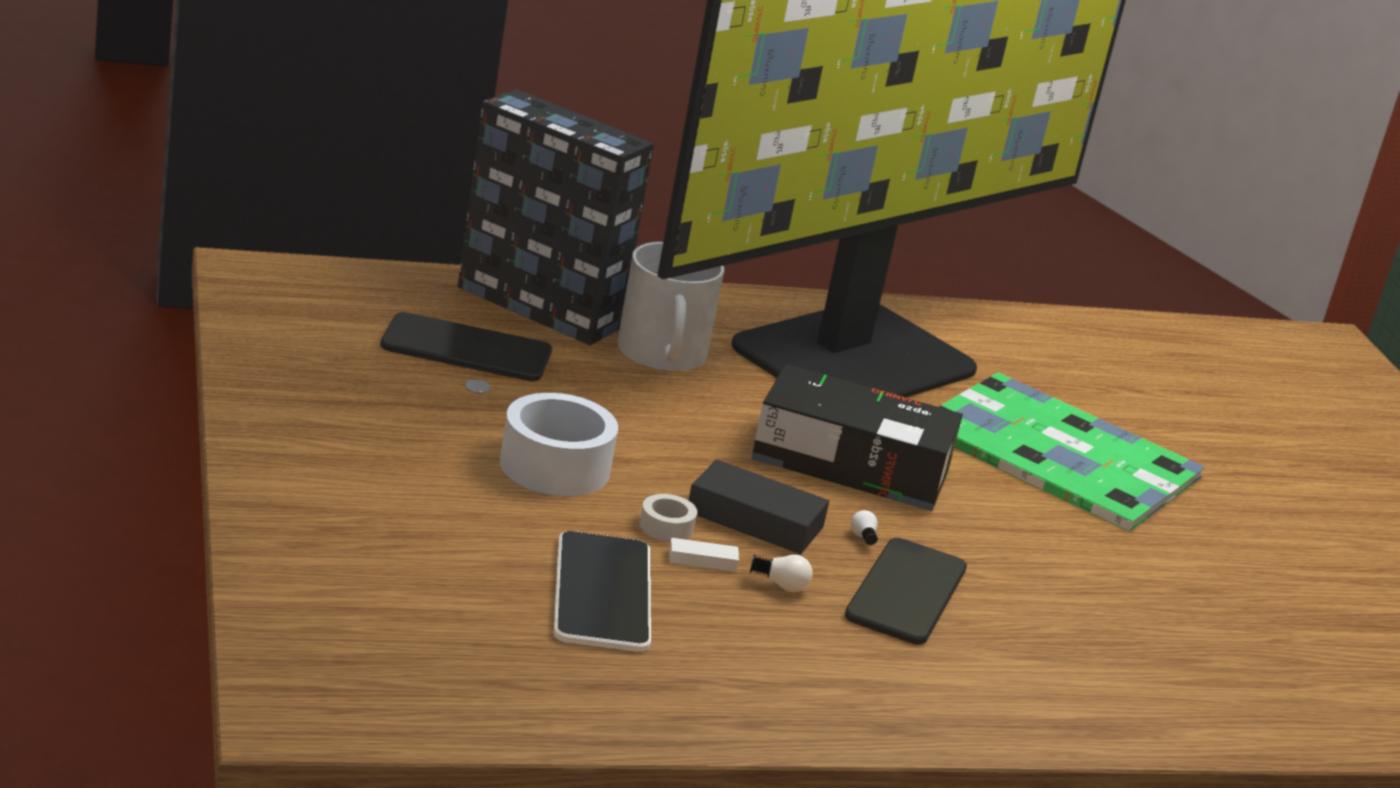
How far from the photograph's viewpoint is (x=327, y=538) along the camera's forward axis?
1.893m

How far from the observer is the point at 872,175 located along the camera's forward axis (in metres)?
2.232

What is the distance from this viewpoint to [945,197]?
2.332 metres

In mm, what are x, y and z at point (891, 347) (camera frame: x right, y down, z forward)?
(196, -48, 2376)

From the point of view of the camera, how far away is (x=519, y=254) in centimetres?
229.2

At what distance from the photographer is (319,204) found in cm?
394.6

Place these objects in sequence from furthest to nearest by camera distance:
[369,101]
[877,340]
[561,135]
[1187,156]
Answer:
1. [1187,156]
2. [369,101]
3. [877,340]
4. [561,135]

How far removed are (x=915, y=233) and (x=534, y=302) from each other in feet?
8.661

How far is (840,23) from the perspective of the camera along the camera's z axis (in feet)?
6.876

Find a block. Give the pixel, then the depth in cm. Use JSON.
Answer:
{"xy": [703, 554], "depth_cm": 195.0}

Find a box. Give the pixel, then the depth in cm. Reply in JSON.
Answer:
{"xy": [553, 215], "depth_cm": 225.4}

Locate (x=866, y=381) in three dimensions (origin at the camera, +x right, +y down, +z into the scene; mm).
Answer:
(165, -12, 2297)

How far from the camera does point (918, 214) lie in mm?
2314

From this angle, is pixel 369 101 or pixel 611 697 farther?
pixel 369 101

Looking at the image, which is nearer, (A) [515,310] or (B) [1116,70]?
(A) [515,310]

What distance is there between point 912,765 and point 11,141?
3197 mm

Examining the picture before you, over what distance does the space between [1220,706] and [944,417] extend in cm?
39.0

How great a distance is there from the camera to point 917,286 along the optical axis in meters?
4.616

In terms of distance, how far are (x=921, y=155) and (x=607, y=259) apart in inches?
12.79
